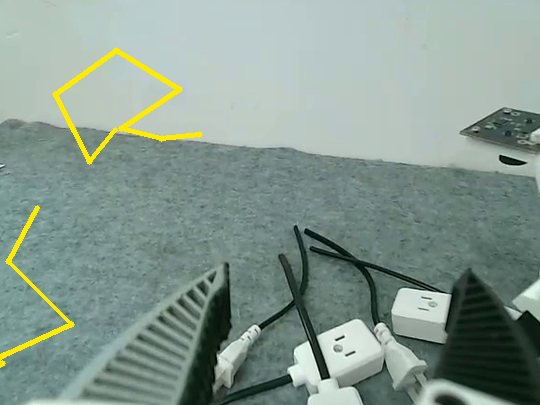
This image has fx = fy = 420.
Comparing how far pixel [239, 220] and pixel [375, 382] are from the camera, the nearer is pixel [375, 382].
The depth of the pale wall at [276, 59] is 51.7 cm.
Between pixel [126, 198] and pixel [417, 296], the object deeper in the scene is pixel [126, 198].
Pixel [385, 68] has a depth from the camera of 49.2 cm.
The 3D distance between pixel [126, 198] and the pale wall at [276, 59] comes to 24.3 cm.
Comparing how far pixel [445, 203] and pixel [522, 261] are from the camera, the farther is pixel [445, 203].
